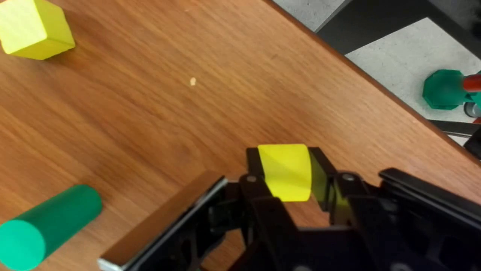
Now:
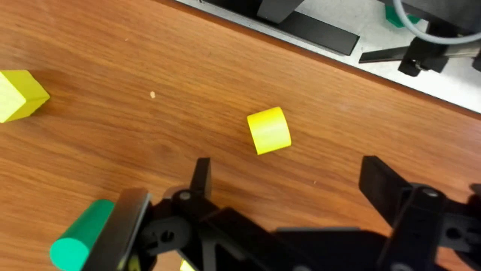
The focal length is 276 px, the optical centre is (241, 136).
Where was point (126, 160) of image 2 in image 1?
[134, 147]
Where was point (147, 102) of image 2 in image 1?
[183, 88]
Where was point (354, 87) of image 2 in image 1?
[430, 147]
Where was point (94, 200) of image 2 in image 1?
[77, 184]
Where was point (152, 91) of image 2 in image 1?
[193, 77]
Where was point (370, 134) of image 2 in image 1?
hidden
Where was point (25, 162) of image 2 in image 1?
[16, 111]
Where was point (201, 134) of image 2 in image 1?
[233, 145]
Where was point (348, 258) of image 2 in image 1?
on the gripper
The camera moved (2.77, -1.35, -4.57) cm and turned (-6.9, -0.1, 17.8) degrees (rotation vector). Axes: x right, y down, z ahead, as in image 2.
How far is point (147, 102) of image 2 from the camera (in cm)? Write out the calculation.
Match in image 1: (183, 88)
Lens distortion: small
Without the rotation = (183, 88) rotated by (6.9, 0.1, -17.8) degrees = (165, 74)
Shift in y = 74 - 102 = -28 px
Pixels from centre = 74 - 136 = -62 px
Depth = (focal length * move down - pixels from centre * move ahead) / shift = (276 * (-1.35) - (-62) * (-4.57)) / (-28) = (-372.6 - 283.34) / (-28) = -655.94 / (-28) = 23.4 cm
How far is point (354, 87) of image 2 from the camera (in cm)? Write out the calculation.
Match in image 1: (430, 147)
Lens distortion: small
Without the rotation = (430, 147) rotated by (6.9, 0.1, -17.8) degrees = (423, 55)
Shift in x = 423 - 354 = 69 px
Pixels from centre = 423 - 241 = 182 px
Depth = (focal length * move right - pixels from centre * move ahead) / shift = (276 * 2.77 - 182 * (-4.57)) / 69 = (764.52 - (-831.74)) / 69 = 1596.26 / 69 = 23.1 cm
